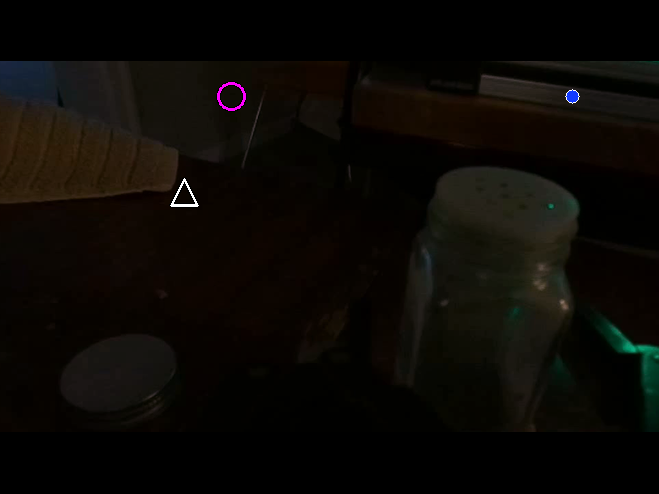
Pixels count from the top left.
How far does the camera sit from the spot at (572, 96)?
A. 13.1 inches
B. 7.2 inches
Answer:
A
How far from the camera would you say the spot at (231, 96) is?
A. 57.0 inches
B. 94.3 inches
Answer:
B
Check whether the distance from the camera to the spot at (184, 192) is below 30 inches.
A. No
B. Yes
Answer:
B
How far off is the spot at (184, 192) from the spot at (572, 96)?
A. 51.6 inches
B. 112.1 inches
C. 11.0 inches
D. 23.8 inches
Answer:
C
